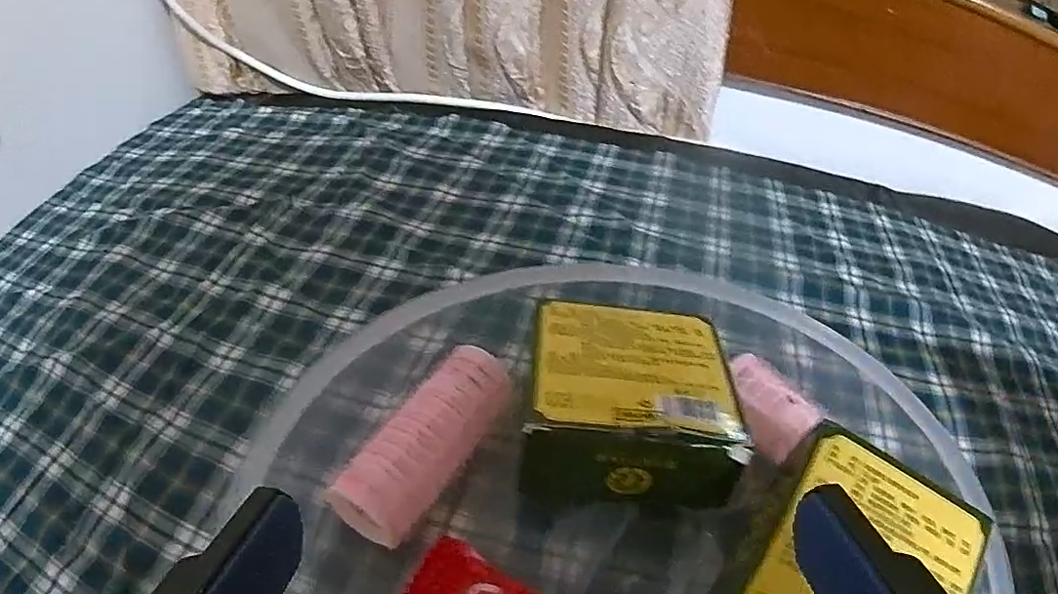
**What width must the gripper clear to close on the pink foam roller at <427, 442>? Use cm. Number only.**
2.6

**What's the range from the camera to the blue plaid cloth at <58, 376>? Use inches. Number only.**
7.6

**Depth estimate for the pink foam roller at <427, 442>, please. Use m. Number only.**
0.173

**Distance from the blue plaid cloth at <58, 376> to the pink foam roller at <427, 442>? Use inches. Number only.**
7.0

